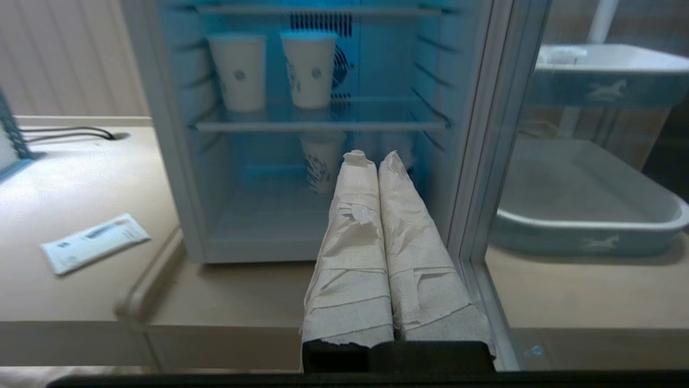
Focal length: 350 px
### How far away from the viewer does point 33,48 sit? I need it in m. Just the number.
0.908

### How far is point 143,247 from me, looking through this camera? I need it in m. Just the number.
0.540

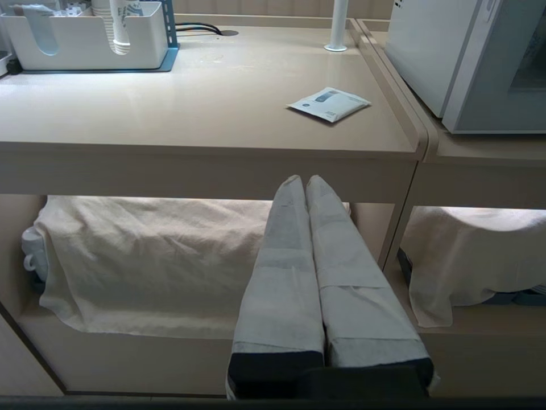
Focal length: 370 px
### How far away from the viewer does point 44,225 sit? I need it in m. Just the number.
0.853

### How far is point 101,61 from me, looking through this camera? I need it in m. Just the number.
0.763

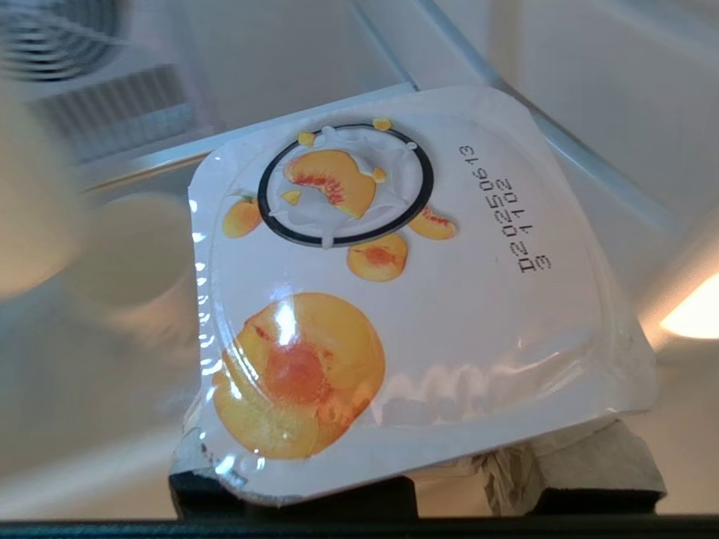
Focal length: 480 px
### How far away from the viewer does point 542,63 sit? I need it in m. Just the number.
0.129

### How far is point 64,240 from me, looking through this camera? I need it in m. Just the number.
0.165

